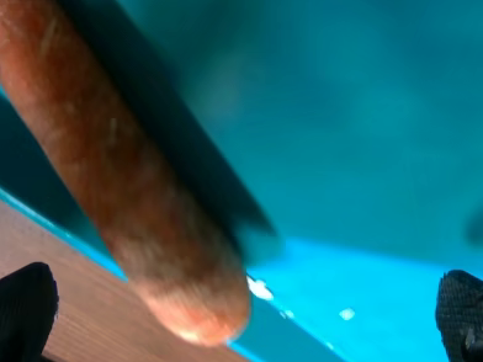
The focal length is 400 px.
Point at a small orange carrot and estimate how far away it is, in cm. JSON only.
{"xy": [93, 136], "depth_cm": 7.9}
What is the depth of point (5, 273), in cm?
17.6
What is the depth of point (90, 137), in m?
0.079
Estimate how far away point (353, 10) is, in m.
0.070
